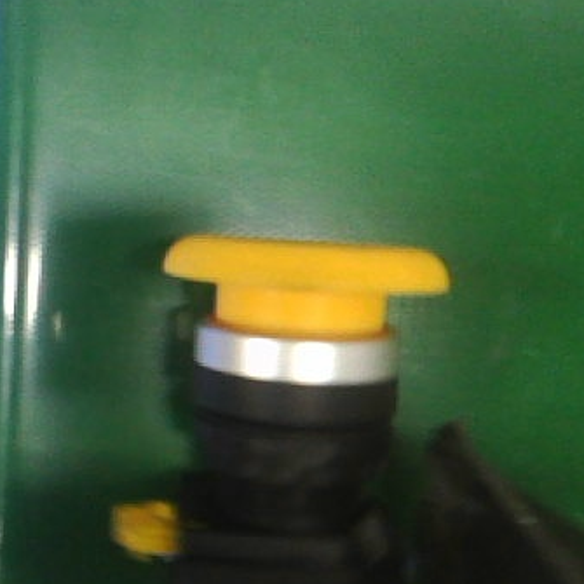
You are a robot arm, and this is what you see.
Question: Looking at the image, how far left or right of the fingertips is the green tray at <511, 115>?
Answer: Maybe 5.6 cm to the right.

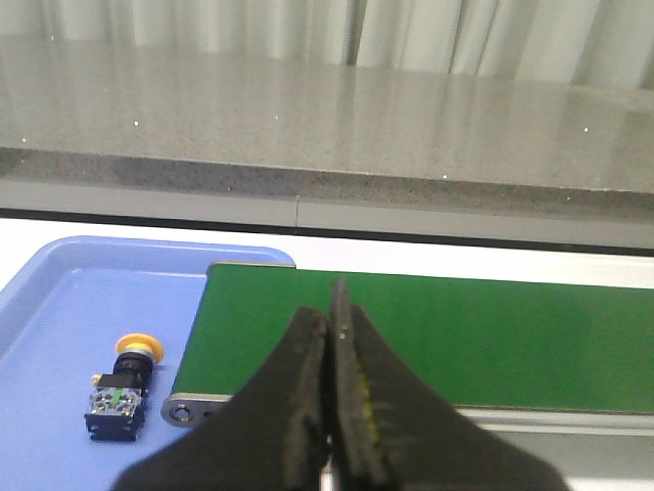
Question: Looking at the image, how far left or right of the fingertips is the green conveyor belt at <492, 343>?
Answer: Maybe 13.2 cm to the right.

